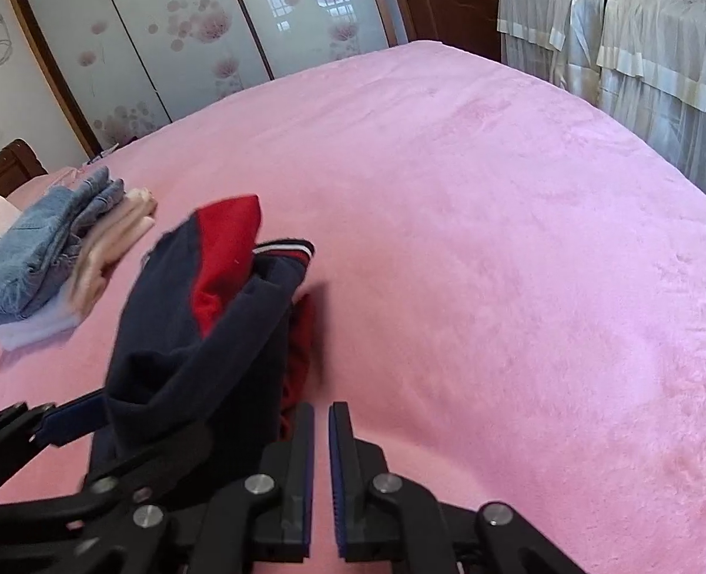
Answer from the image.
Camera distance of the surface at (222, 25) in inches? Roughly is fine.
=> 61
Ranking the surface at (173, 132) and the surface at (74, 94) by distance from the camera, which comes out farther?
=> surface at (74, 94)
How far is the surface at (222, 25) from the surface at (401, 467) in inches? Roughly is fine.
=> 88
